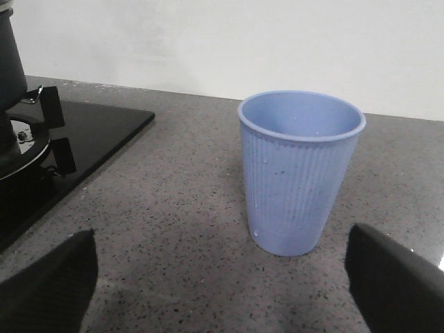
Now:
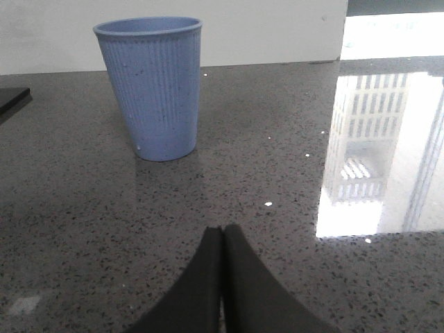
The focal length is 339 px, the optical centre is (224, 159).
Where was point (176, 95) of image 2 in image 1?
[315, 201]
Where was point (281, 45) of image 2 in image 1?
[431, 100]
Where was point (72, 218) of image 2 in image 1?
[178, 321]
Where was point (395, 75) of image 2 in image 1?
out of view
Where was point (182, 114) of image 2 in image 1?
[315, 217]
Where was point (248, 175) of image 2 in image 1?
hidden
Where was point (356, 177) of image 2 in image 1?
out of view
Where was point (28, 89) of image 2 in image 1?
[153, 115]
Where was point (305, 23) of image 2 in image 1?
out of view
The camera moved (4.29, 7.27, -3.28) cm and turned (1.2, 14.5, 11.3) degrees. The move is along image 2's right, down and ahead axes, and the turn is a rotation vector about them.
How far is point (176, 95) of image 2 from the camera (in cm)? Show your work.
In image 1: (315, 201)
Lens distortion: small
Corrected for the turn = (315, 201) rotated by (-1.2, -14.5, -11.3) degrees = (235, 197)
Parallax in y = 197 - 95 = 102 px
Pixels from centre = 197 - 159 = 38 px
Depth = (focal length * move down - pixels from centre * move ahead) / parallax = (339 * 7.27 - 38 * (-3.28)) / 102 = (2464.53 - (-124.64)) / 102 = 2589.17 / 102 = 25.4 cm
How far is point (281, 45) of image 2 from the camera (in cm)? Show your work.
In image 1: (431, 100)
Lens distortion: small
Corrected for the turn = (431, 100) rotated by (-1.2, -14.5, -11.3) degrees = (314, 86)
Parallax in y = 86 - 45 = 41 px
Pixels from centre = 86 - 159 = -73 px
Depth = (focal length * move down - pixels from centre * move ahead) / parallax = (339 * 7.27 - (-73) * (-3.28)) / 41 = (2464.53 - 239.44) / 41 = 2225.09 / 41 = 54.3 cm
